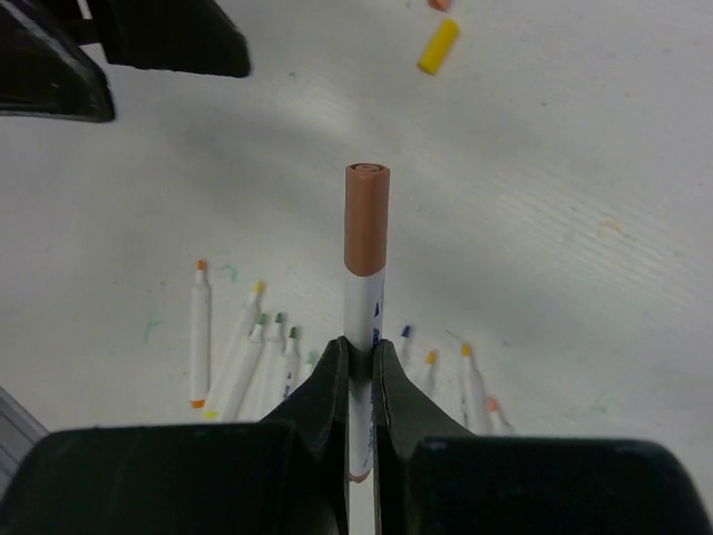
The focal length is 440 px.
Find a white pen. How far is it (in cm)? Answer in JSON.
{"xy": [202, 290], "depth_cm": 33.3}
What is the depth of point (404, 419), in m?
0.079
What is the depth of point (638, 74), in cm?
23.7
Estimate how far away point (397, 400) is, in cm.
8.9
